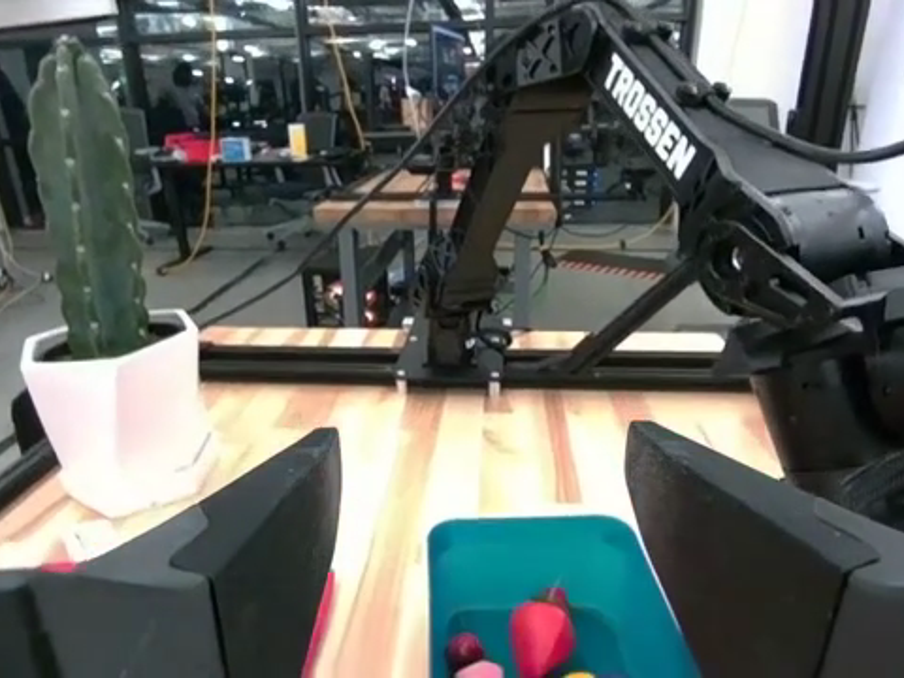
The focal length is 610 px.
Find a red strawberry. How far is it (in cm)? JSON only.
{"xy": [541, 637], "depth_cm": 35.1}
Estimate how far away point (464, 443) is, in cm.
61.3
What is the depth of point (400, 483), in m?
0.55
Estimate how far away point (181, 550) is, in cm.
6.3
